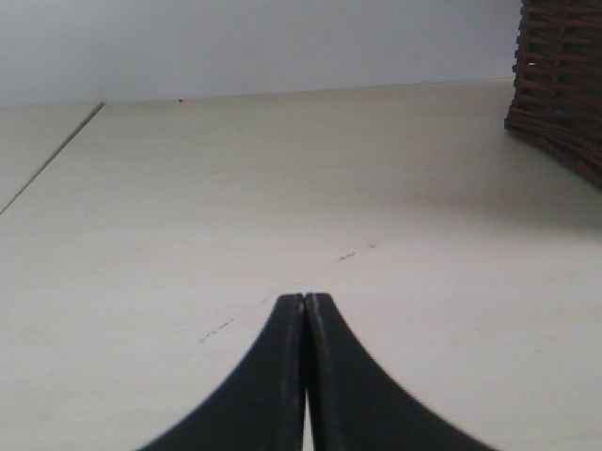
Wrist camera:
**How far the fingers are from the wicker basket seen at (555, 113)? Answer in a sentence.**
Measured at the fingertips, my distance to the wicker basket is 420 mm.

